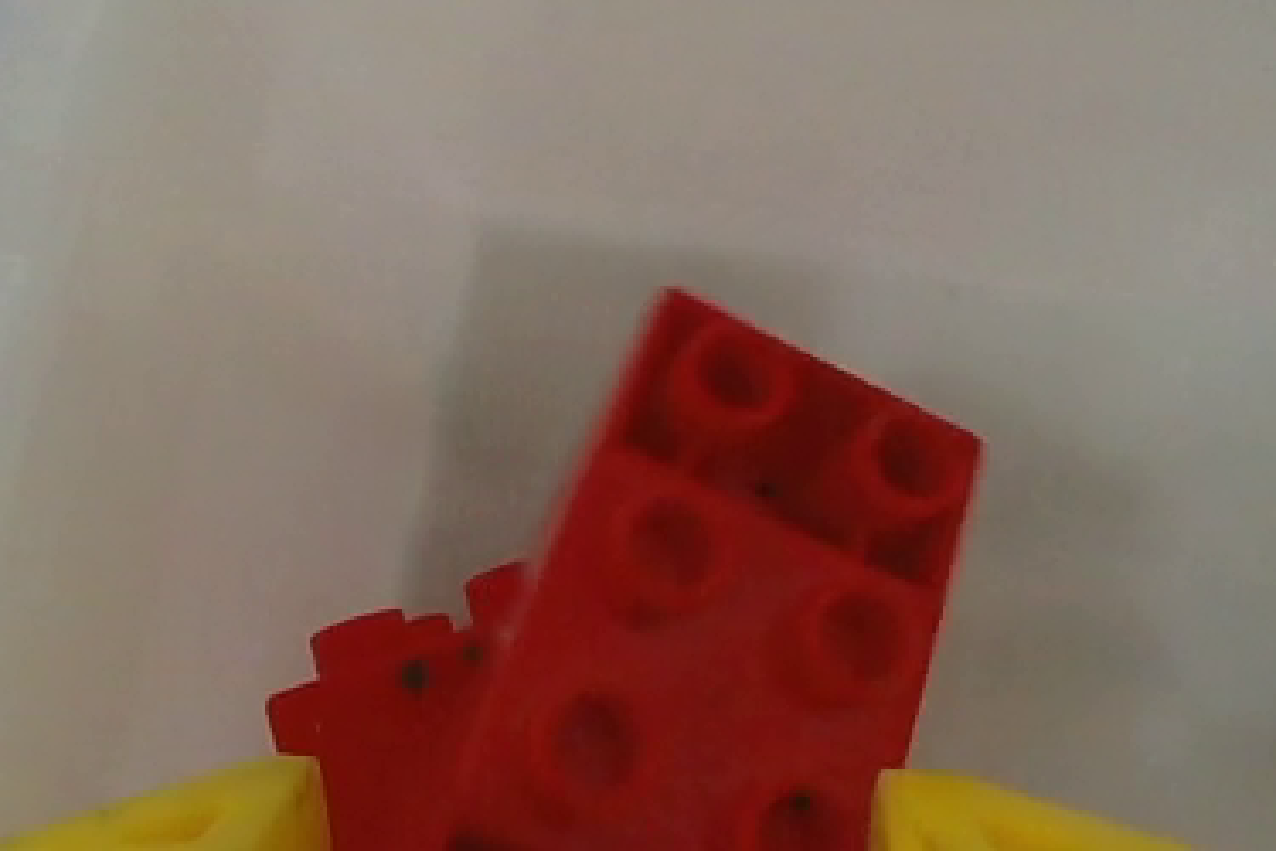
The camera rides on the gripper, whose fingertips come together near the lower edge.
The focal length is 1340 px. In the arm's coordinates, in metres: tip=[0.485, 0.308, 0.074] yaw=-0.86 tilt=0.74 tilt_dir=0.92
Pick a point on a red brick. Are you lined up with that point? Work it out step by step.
Red brick: pixel (712, 679)
Where the gripper would land if it went straight down: (600, 834)
Offset right in the picture ~ 0.008 m
Offset up in the picture ~ 0.011 m
Picture right, in the arm's axes = (cos(yaw), sin(yaw)) = (cos(-0.86), sin(-0.86)) = (0.652, -0.758)
Picture up, in the arm's axes = (-sin(yaw), cos(yaw)) = (0.758, 0.652)
Move = offset right * picture right + offset up * picture up = 0.008 * (0.652, -0.758) + 0.011 * (0.758, 0.652) = (0.014, 0.001) m
New position = tip + move = (0.485, 0.308) + (0.014, 0.001) = (0.499, 0.309) m
Distance to move = sqrt(0.014**2 + 0.001**2) = 0.014 m
Lined up (within 0.02 m)? 0.014 < 0.02, so yes
